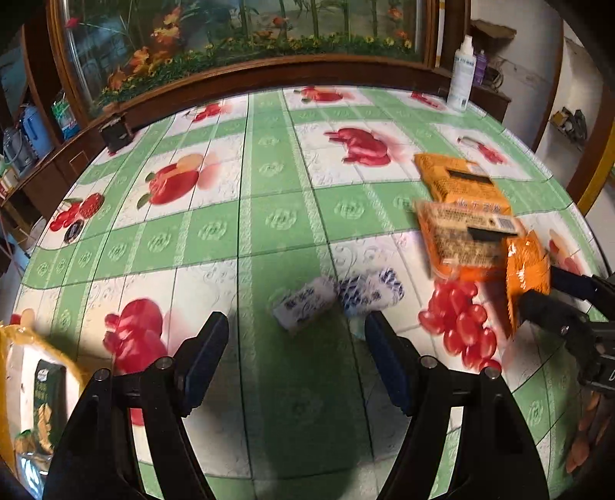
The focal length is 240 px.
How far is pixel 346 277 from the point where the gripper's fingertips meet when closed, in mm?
37

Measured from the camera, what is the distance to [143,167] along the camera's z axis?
9.67 inches

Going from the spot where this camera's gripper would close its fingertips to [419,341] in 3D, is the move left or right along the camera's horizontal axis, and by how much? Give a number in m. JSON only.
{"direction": "right", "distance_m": 0.068}

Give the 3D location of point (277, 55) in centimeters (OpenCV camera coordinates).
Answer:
(-7.9, -85.5, 76.5)

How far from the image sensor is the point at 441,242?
0.12 m

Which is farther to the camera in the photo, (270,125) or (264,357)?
(270,125)

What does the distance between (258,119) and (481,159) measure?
0.30 m

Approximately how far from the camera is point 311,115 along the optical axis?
281mm

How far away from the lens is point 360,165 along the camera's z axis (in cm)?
20.6

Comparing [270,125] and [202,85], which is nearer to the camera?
[270,125]

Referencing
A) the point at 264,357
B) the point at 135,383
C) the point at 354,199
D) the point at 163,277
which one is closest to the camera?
the point at 135,383

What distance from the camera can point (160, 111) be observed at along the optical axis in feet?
2.62

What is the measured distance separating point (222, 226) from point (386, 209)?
4.91 inches

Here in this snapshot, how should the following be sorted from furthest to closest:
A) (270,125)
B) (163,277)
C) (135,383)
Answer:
(270,125)
(163,277)
(135,383)

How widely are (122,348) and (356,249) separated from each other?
170 millimetres

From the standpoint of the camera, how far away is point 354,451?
0.08 metres

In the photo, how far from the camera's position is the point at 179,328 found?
4.93 inches

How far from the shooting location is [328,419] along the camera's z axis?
93mm

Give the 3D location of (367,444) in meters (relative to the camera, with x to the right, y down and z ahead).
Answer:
(0.035, 0.093, 0.083)

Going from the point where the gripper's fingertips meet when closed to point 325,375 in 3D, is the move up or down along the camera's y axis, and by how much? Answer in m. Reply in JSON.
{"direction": "down", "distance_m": 0.027}

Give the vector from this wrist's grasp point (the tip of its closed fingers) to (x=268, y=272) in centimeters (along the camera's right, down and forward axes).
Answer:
(-1.7, -2.3, 1.4)

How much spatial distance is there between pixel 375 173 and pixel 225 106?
29.2cm

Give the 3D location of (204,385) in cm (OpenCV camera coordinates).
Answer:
(-3.5, 5.1, 7.6)

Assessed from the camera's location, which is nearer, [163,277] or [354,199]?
[163,277]

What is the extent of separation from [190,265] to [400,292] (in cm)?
13.4

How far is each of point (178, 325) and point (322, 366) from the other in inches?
3.45

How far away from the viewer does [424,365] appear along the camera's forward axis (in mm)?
68
